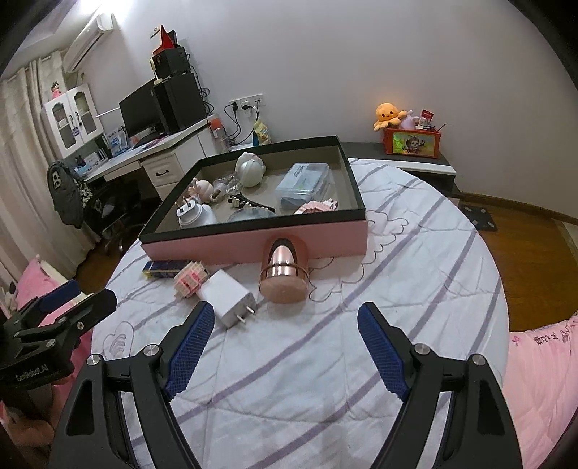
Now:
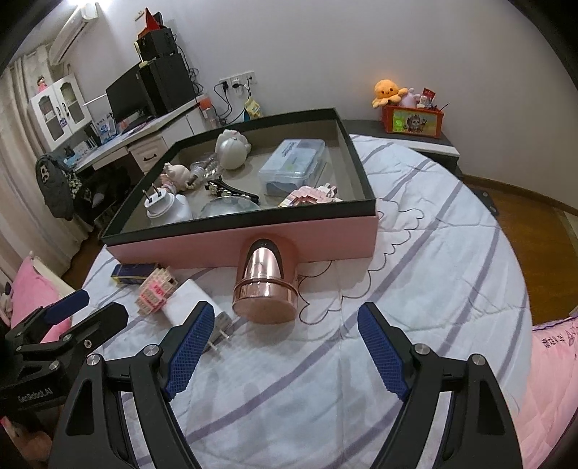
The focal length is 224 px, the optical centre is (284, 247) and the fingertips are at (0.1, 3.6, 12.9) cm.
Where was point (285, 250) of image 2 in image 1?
[299, 248]
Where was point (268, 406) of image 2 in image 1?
[285, 364]
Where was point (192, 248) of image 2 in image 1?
[222, 246]
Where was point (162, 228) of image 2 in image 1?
[195, 229]
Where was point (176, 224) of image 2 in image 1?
[208, 226]
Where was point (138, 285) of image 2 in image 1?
[170, 277]
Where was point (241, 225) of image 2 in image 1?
[263, 227]
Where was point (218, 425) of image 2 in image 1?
[242, 384]
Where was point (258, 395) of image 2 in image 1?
[276, 357]
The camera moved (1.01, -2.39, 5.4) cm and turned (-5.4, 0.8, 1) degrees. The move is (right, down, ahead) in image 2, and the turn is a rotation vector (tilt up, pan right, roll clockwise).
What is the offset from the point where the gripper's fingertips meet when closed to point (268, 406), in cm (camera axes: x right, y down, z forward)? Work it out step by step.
In image 1: (285, 364)
Lens distortion: too large to triangulate
Estimated depth ≈ 11.8 cm
Right of the camera ≈ -1.1 cm
Down from the camera ≈ 10.3 cm
Offset = (right, down, depth) - fingertips = (-1.1, 10.3, 11.8) - (0.1, 3.6, 12.9) = (-1.2, 6.7, -1.1) cm
Between the fingers? no
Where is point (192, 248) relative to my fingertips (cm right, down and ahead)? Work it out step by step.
In image 1: (222, 246)
Lens distortion: too large to triangulate
Estimated depth ≈ 18.5 cm
Right of the camera ≈ -8.1 cm
Down from the camera ≈ 0.1 cm
Offset = (right, down, depth) - fingertips = (-8.1, 0.1, 18.5) - (0.1, 3.6, 12.9) = (-8.2, -3.5, 5.6) cm
Between the fingers? no
